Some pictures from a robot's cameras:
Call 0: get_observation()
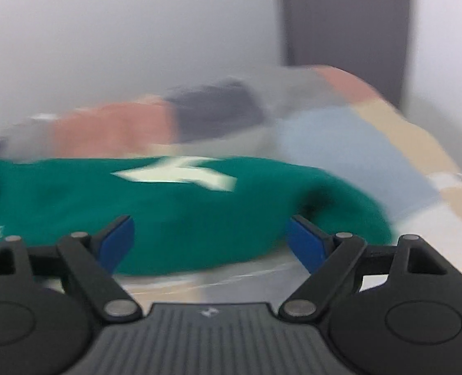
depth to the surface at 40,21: 115.1 centimeters
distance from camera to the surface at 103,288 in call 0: 6.5 centimeters
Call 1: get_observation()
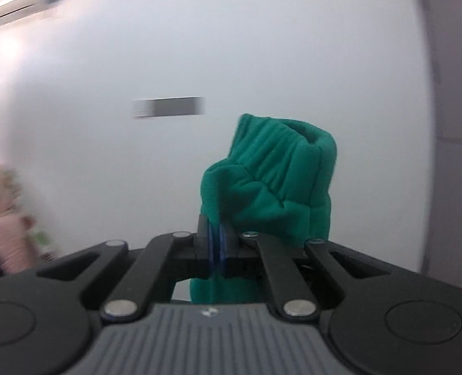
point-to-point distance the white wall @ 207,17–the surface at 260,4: 31.5 centimeters
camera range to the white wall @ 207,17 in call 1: 149.4 centimeters
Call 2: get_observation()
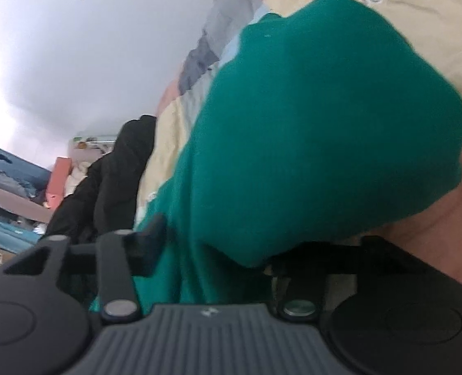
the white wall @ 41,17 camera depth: 138.6 centimeters
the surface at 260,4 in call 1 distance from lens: 147.2 centimeters
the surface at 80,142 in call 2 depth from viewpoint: 203.2 centimeters
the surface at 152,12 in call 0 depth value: 136.7 centimeters
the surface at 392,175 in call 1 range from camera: 159.2 centimeters
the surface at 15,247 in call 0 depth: 7.4 centimeters
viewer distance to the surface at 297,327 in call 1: 5.7 centimeters
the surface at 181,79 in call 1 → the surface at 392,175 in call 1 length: 132.2 centimeters
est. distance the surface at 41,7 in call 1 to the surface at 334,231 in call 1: 230.9 centimeters
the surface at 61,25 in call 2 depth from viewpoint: 146.3 centimeters
